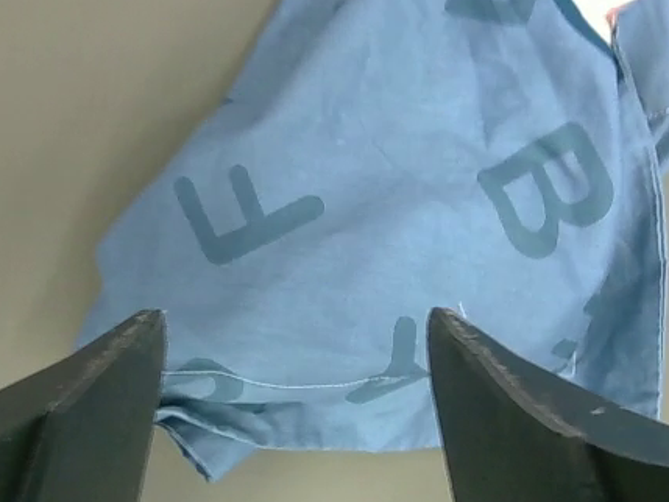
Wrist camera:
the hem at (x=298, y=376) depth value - 24 cm.
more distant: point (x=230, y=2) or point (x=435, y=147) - Point (x=230, y=2).
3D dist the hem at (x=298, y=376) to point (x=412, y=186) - 9 cm.
